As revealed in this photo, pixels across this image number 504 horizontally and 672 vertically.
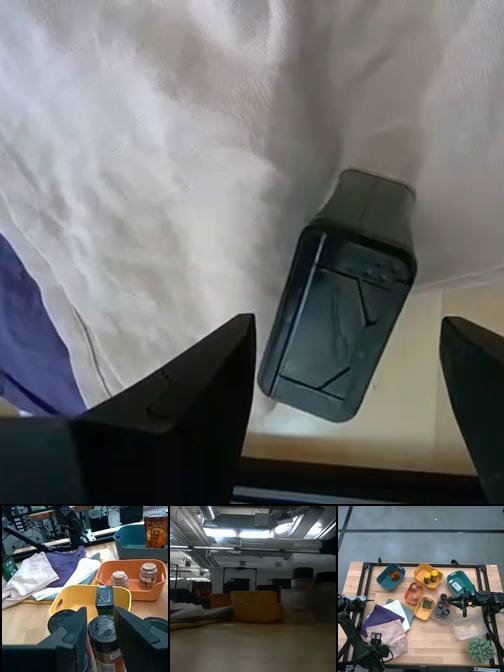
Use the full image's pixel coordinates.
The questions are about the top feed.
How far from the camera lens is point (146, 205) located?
0.642 ft

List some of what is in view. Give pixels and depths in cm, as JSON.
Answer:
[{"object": "flat dark-green packet", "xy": [342, 293], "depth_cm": 11.8}]

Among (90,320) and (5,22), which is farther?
(90,320)

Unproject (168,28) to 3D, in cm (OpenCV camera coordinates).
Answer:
(-2.8, -7.7, 15.9)

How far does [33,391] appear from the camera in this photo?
259 millimetres

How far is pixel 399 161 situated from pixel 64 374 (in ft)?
0.63

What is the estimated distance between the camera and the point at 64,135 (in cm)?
18.7

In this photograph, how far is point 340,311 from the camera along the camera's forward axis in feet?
0.40

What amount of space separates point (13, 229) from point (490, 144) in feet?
0.66

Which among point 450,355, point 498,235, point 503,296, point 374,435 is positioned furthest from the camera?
point 374,435

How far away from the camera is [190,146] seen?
6.91 inches

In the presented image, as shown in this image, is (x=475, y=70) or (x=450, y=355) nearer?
(x=450, y=355)

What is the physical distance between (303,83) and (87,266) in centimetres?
12.3

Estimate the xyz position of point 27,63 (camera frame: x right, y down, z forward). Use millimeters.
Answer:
(-84, -71, 178)

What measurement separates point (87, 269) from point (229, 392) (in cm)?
14.7

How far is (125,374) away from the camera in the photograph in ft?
0.72

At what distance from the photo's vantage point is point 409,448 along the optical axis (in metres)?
0.24

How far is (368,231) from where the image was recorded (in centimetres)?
11.6
